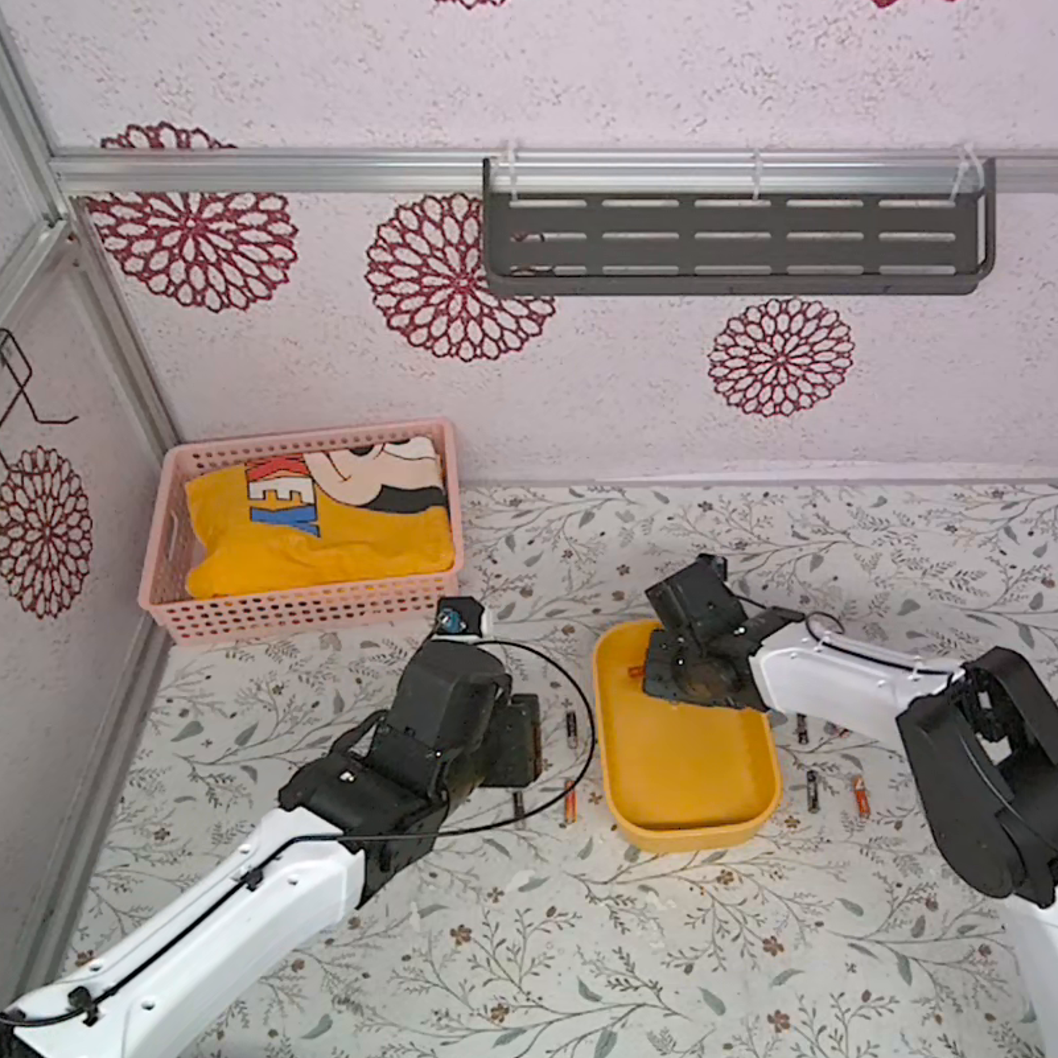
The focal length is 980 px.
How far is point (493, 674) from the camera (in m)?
0.645
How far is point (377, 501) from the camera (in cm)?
113.6
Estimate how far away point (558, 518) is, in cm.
121.5
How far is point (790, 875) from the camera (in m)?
0.922
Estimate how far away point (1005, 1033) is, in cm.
83.0
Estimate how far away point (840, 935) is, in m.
0.884
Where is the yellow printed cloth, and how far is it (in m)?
(374, 503), 1.132 m
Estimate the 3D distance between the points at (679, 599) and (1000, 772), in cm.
33.2
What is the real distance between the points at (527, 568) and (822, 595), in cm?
34.4
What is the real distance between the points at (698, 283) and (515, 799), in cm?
53.3
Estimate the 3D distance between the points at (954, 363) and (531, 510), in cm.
53.6
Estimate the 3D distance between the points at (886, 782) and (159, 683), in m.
0.783
